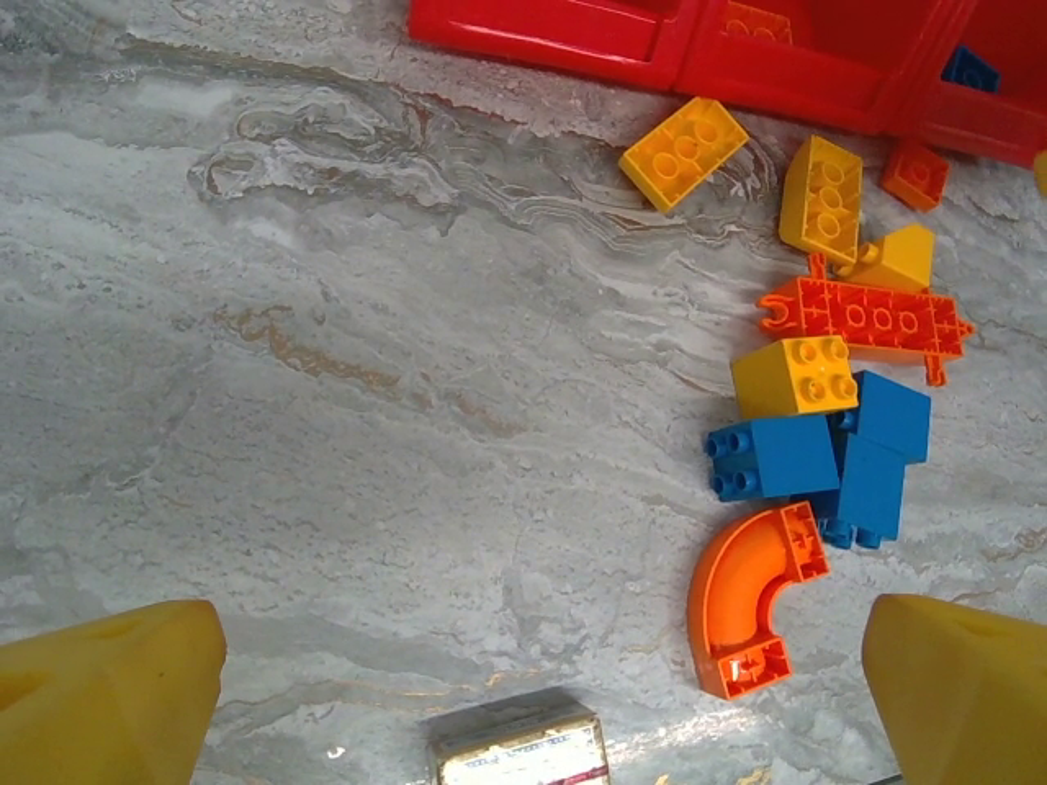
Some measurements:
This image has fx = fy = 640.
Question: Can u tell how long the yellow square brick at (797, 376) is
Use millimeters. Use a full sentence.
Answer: From one end to the other, the yellow square brick at (797, 376) is roughly 49 millimeters.

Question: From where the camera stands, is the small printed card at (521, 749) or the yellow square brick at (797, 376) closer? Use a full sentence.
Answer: The small printed card at (521, 749) and the yellow square brick at (797, 376) differ in depth, and the closer of them is the small printed card.

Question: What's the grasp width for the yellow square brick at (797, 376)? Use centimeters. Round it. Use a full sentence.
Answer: Width-wise, the yellow square brick at (797, 376) comes in at 3 centimeters.

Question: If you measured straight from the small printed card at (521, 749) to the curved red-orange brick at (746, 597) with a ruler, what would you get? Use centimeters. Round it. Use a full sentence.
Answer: From the small printed card at (521, 749) to the curved red-orange brick at (746, 597) it is 11 centimeters.

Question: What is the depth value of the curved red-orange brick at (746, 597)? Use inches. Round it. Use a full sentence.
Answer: The depth of the curved red-orange brick at (746, 597) is 10 inches.

